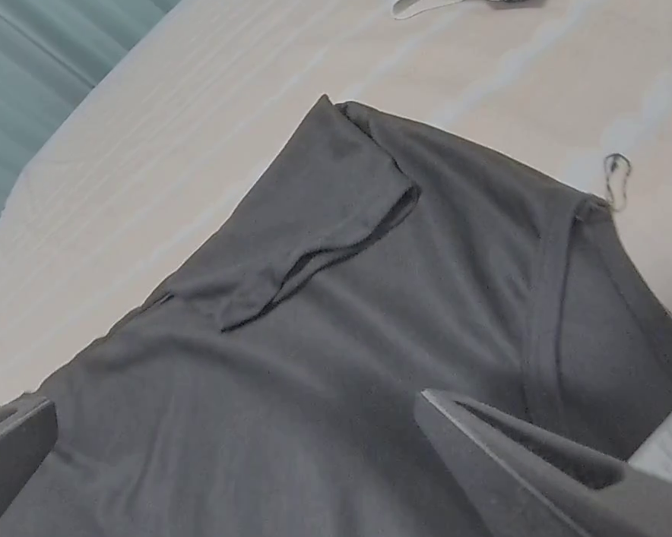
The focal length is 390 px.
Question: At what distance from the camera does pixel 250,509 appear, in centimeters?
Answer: 16.4

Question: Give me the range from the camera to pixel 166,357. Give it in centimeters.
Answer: 22.9

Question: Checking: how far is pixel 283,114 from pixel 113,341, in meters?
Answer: 0.226

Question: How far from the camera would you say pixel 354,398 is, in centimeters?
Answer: 16.7

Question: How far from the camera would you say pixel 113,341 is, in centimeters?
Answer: 26.8

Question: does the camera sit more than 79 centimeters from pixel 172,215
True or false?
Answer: false

